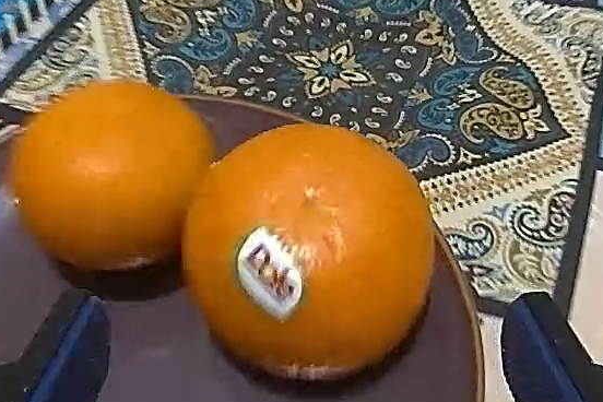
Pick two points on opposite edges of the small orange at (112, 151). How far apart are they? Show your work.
True size ~ 5.8 cm
Endpoints: (68, 264), (140, 82)
Size in pixels = sqrt((140 - 68)**2 + (264 - 82)**2) = 196 px
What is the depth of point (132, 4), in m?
0.309
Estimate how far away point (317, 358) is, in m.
0.156
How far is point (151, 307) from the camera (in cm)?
19.9
